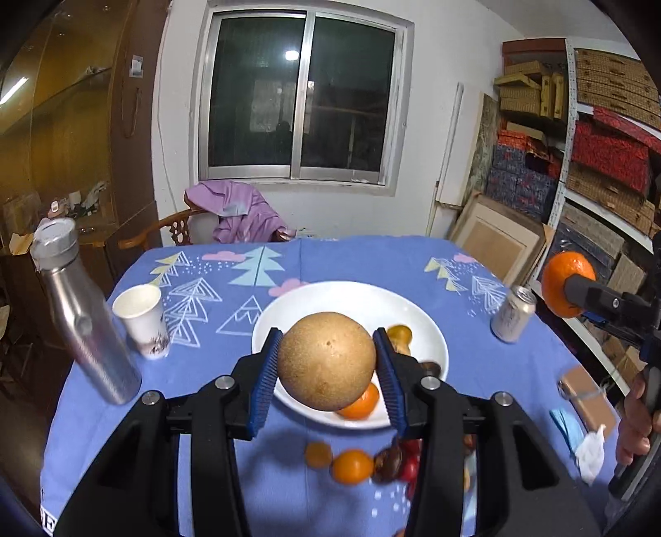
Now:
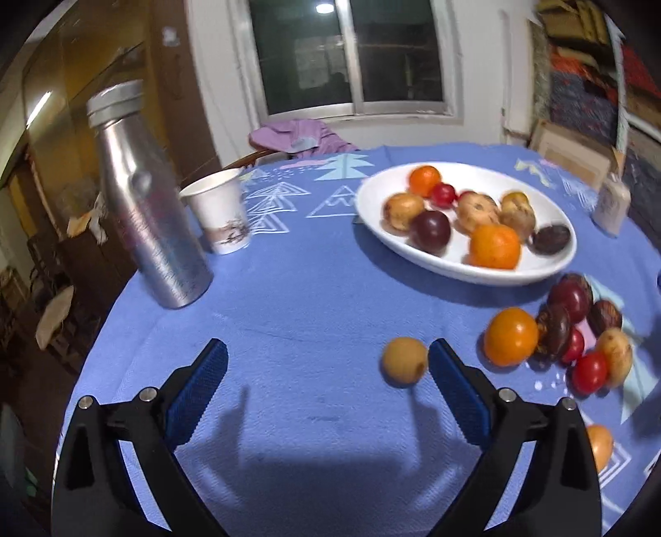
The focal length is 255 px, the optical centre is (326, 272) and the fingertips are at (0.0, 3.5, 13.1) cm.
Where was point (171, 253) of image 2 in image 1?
[111, 370]
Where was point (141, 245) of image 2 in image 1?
[87, 365]
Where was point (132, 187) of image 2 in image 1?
[78, 326]
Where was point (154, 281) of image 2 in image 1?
[99, 385]
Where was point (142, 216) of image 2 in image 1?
[88, 347]
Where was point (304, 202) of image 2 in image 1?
[216, 312]
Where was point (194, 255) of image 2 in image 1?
[128, 369]
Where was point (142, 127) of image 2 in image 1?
[82, 270]
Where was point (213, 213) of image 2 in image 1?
[140, 332]
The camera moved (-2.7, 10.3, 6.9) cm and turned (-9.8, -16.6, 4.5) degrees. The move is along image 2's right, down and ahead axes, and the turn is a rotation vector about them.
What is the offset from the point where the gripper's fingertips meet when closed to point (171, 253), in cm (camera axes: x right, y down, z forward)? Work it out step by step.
Same point in image 1: (111, 370)
Lens distortion: too large to triangulate
Depth by eye ~ 19.5 cm
Right of the camera ~ -13.7 cm
Down from the camera ~ -1.7 cm
Offset = (right, down, depth) - fingertips = (-13.7, -1.7, 19.5) - (0.0, 3.5, 13.1) = (-13.7, -5.2, 6.4) cm
Between the fingers? no
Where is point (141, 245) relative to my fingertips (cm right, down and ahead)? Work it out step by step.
Same point in image 1: (87, 365)
Lens distortion: too large to triangulate
Depth by eye ~ 17.4 cm
Right of the camera ~ -15.8 cm
Down from the camera ~ -2.3 cm
Offset = (right, down, depth) - fingertips = (-15.8, -2.3, 17.4) - (0.0, 3.5, 13.1) = (-15.8, -5.8, 4.3) cm
Between the fingers? no
